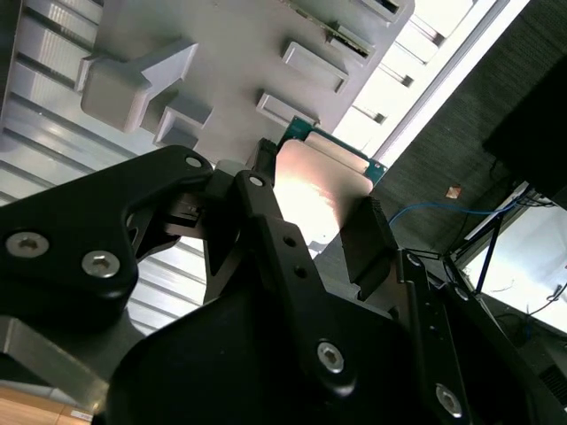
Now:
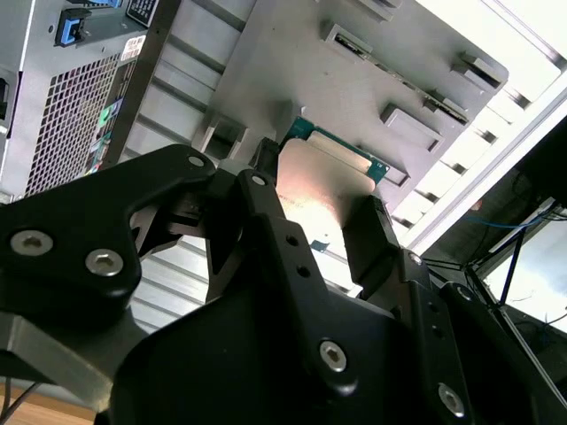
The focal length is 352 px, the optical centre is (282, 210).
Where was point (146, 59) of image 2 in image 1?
out of view
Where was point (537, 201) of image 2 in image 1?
[512, 186]
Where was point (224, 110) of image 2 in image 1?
[110, 48]
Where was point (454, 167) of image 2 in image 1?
[371, 115]
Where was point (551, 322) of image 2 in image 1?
[533, 313]
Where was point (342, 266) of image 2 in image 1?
hidden
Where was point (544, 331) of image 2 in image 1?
[527, 323]
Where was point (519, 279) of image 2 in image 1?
[498, 268]
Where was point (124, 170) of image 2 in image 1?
on the gripper
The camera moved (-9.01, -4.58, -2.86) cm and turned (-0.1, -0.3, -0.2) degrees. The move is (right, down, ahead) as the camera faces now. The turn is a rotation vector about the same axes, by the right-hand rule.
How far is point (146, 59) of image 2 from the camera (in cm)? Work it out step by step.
Match in image 1: out of view, so can't triangulate
Depth by eye ~ 28.9 cm
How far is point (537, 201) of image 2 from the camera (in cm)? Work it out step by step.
Match in image 1: (512, 186)
Lens distortion: small
With the camera's turn undone = (512, 186) rotated by (0.1, 0.3, 0.2) degrees = (515, 186)
Shift in x = 515 - 537 = -22 px
Pixels from centre = 515 - 282 = 233 px
Depth = (focal length * move right - pixels from centre * move ahead) / shift = (352 * (-9.01) - 233 * (-2.86)) / (-22) = (-3171.52 - (-666.38)) / (-22) = -2505.14 / (-22) = 113.9 cm
